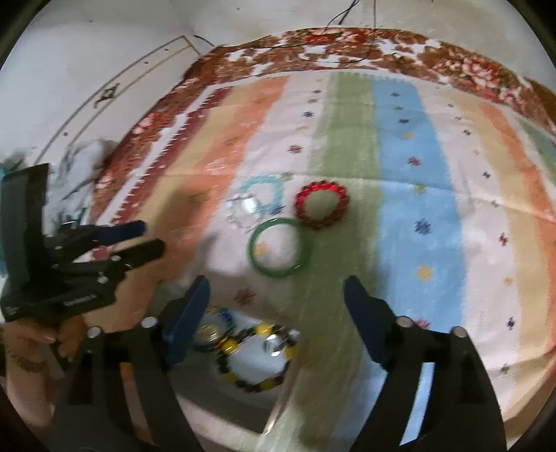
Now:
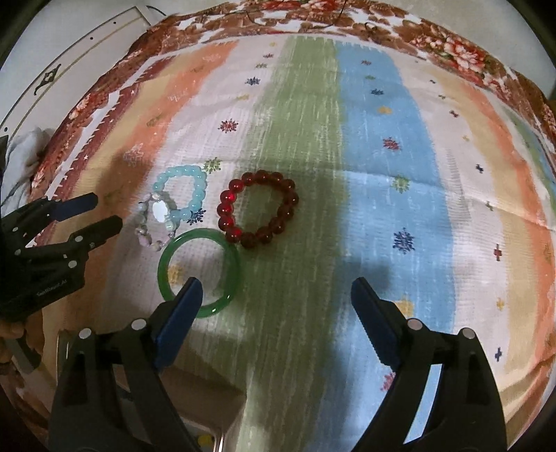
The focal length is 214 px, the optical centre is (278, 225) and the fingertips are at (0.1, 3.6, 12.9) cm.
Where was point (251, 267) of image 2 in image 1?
[318, 243]
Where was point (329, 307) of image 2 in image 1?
[372, 269]
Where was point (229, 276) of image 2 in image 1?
[303, 249]
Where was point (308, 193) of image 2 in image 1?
[356, 195]
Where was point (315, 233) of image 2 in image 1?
[361, 221]
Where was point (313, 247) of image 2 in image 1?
[360, 230]
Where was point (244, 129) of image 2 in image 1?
[307, 152]
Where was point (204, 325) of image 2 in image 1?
[282, 283]
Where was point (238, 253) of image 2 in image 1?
[310, 234]
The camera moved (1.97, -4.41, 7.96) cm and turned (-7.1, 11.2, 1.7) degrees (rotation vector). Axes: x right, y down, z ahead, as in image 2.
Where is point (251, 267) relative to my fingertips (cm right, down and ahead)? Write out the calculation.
In image 1: (318, 243)
Lens distortion: small
Corrected for the turn = (318, 243) rotated by (7.1, -11.2, -1.7) degrees = (276, 216)
Disparity in y = 216 - 267 = -51 px
Pixels from centre = 216 - 225 = -9 px
Depth = (focal length * move down - pixels from centre * move ahead) / disparity = (214 * (-4.41) - (-9) * 7.96) / (-51) = (-943.74 - (-71.64)) / (-51) = -872.1 / (-51) = 17.1 cm
Right of the camera = (x - centre x) * depth / focal length = (251 - 278) * 17.1 / 214 = -2.2 cm
Down from the camera = (y - centre y) * depth / focal length = (267 - 225) * 17.1 / 214 = 3.4 cm
Offset = (right, down, depth) - fingertips = (-2.2, 3.4, 17.1) - (0.1, 3.6, 12.9) = (-2.3, -0.2, 4.2) cm
Between the fingers? no
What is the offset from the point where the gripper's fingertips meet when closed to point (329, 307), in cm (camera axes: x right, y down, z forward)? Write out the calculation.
In image 1: (372, 269)
Lens distortion: small
Corrected for the turn = (372, 269) rotated by (7.1, -11.2, -1.7) degrees = (325, 238)
Disparity in y = 238 - 307 = -69 px
Pixels from centre = 238 - 225 = 13 px
Depth = (focal length * move down - pixels from centre * move ahead) / disparity = (214 * (-4.41) - 13 * 7.96) / (-69) = (-943.74 - 103.48) / (-69) = -1047.22 / (-69) = 15.2 cm
Right of the camera ~ 4.0 cm
Down from the camera ~ 6.4 cm
Offset = (right, down, depth) - fingertips = (4.0, 6.4, 15.2) - (0.1, 3.6, 12.9) = (3.9, 2.8, 2.3) cm
Between the fingers? no
